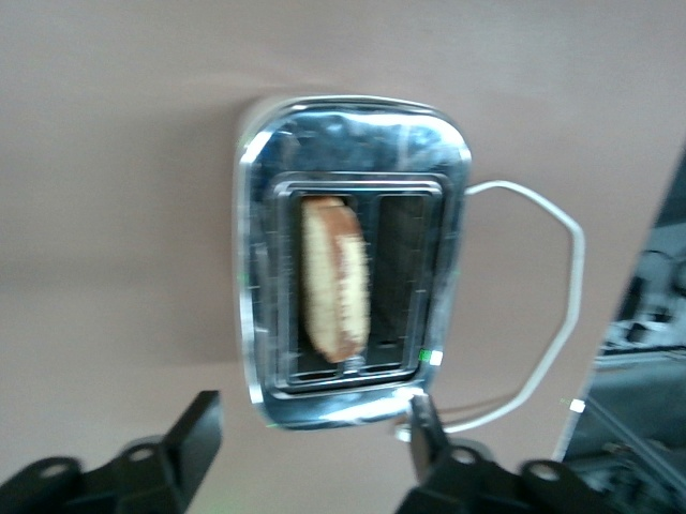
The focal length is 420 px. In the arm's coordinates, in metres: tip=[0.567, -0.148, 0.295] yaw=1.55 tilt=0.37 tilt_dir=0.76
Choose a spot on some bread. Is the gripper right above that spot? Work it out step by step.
Bread: pixel (334, 256)
Going straight down, the gripper lands at: (278, 283)
Gap right in the image ≈ 0.032 m
Gap up in the image ≈ 0.026 m
Image right, in the arm's axes = (cos(yaw), sin(yaw)) = (cos(1.55), sin(1.55)) = (0.021, 1.000)
Image up, in the arm's axes = (-sin(yaw), cos(yaw)) = (-1.000, 0.021)
Move = gap right · image right + gap up · image up = 0.032 · (0.021, 1.000) + 0.026 · (-1.000, 0.021) = (-0.025, 0.033) m
New position = tip + move = (0.567, -0.148) + (-0.025, 0.033) = (0.542, -0.115) m
Length of the move = √((-0.025)² + 0.033²) = 0.041 m
Lined up (within 0.02 m)? 0.041 ≥ 0.02, so no
